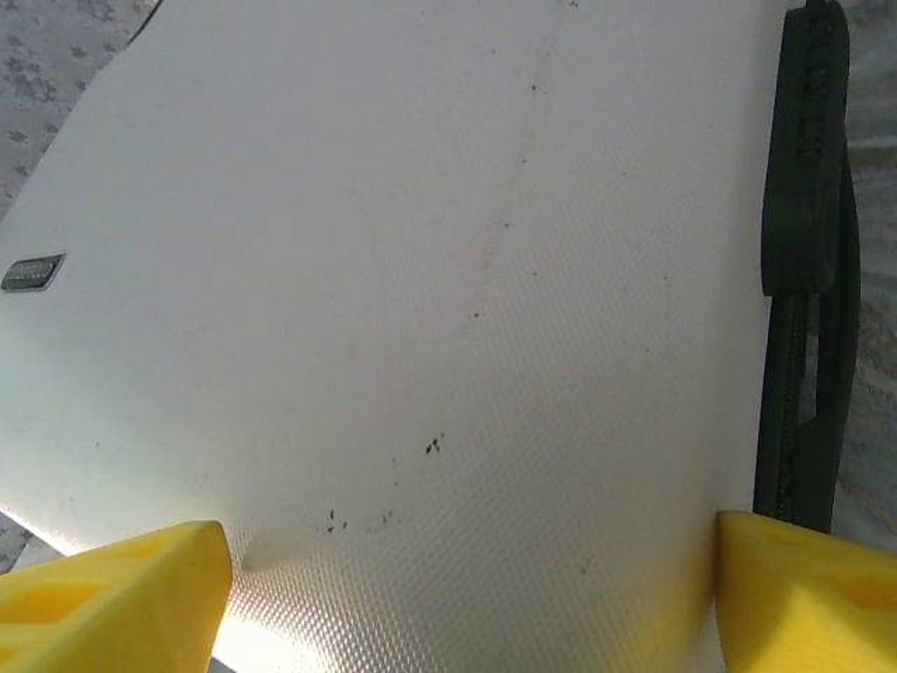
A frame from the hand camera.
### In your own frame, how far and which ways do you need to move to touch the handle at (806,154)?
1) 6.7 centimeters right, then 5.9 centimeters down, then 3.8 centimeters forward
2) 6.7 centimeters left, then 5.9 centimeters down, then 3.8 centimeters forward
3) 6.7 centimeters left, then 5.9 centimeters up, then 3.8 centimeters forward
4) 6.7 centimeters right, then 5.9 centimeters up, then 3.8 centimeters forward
4) 6.7 centimeters right, then 5.9 centimeters up, then 3.8 centimeters forward

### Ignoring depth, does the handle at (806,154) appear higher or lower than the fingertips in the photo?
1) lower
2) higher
2) higher

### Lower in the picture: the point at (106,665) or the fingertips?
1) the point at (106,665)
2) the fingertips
1) the point at (106,665)

